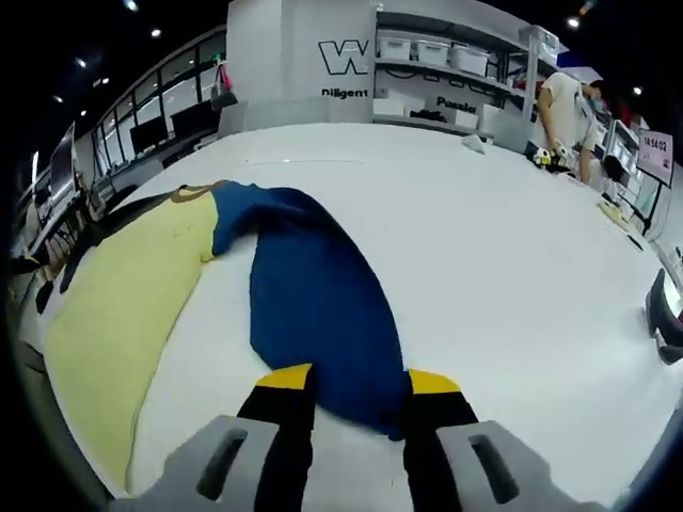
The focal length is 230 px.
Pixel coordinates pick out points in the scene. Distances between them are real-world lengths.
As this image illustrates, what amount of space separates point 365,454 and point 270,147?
0.655 m

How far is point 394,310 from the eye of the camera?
15.6cm

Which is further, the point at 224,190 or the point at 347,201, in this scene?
the point at 224,190

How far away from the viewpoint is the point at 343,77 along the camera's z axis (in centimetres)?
181.8

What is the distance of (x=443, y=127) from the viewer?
159.5 centimetres

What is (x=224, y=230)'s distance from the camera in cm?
21.8

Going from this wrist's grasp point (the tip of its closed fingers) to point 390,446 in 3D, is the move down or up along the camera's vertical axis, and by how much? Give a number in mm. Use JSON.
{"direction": "down", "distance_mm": 39}

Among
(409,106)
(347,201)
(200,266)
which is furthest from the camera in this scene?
(409,106)

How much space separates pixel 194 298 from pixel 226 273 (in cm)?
3.8

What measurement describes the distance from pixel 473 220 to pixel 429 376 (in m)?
0.226

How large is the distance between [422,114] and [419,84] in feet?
2.019

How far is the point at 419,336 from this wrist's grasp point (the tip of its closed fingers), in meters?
0.036

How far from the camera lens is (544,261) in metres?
0.198

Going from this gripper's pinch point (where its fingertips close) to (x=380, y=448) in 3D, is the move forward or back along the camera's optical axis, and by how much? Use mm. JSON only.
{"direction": "back", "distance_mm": 38}

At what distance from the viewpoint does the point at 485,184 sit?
0.359 metres

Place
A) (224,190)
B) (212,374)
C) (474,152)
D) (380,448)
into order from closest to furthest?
(380,448) < (212,374) < (224,190) < (474,152)

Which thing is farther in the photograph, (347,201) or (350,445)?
(347,201)

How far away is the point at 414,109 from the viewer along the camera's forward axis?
171.1 centimetres

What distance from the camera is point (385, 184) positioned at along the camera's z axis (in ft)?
1.044

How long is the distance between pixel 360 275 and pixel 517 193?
40.3 cm

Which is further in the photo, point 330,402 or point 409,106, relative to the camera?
point 409,106

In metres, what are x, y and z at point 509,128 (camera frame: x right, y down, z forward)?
(1.457, -1.305, 1.440)

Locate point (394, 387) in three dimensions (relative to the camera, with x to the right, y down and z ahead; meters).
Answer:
(0.020, 0.059, 0.098)

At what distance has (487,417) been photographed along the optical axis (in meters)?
0.095

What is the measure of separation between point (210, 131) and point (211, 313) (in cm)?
269.4

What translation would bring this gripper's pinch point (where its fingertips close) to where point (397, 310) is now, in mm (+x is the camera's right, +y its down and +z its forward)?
(19, -24, 29)

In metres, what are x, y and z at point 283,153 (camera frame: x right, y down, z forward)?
(-0.169, -0.271, 0.468)
